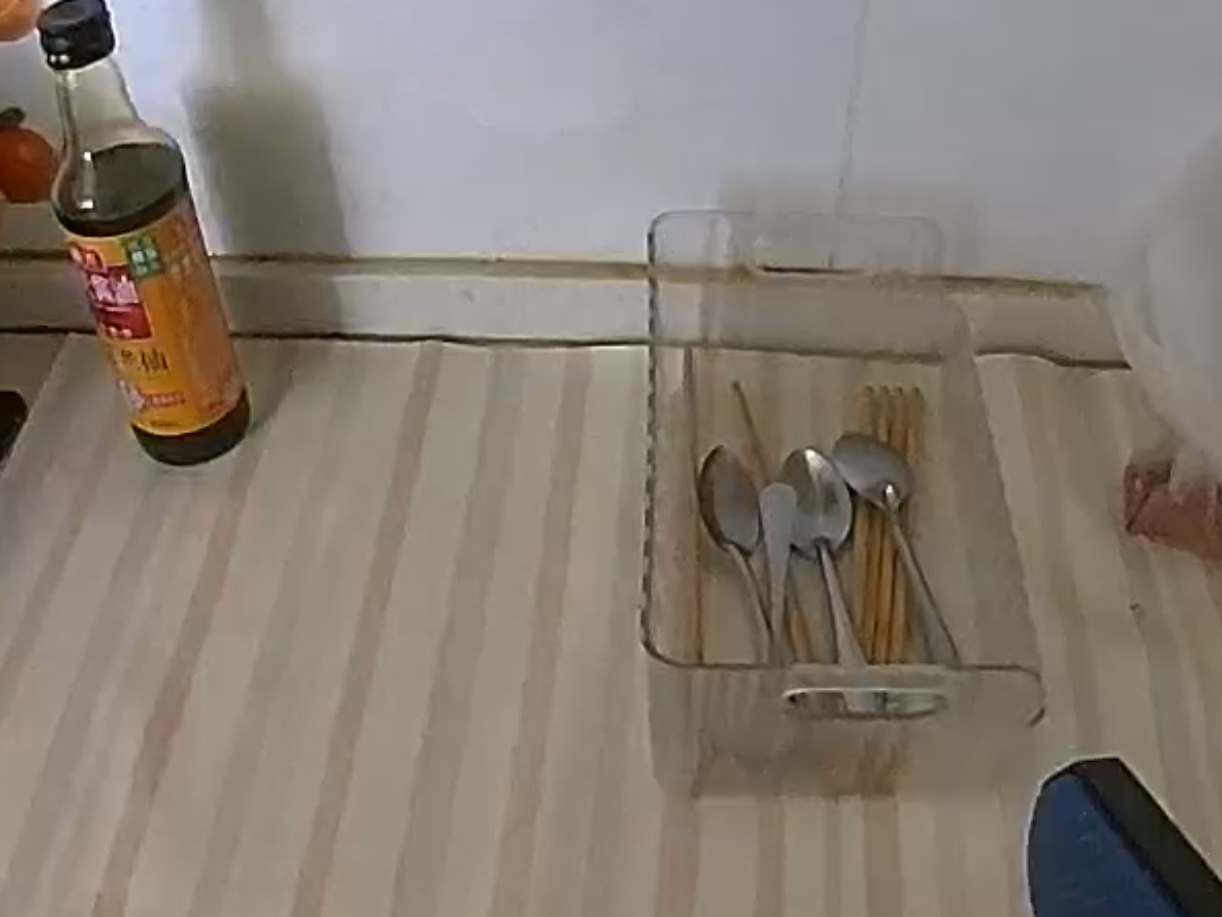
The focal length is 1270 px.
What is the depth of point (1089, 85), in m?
0.527
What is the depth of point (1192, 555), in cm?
53.6
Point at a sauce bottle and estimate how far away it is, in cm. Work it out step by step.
Position in the image: (132, 231)
Endpoints: (68, 247), (194, 213)
Size in pixels = sqrt((194 - 68)**2 + (247 - 213)**2) = 131 px
Actual size ~ 5.7 cm
Distance from the camera = focal length * actual size / size in pixels = 1270 * 5.7 / 131 = 55.3 cm
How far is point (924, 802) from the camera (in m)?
0.465
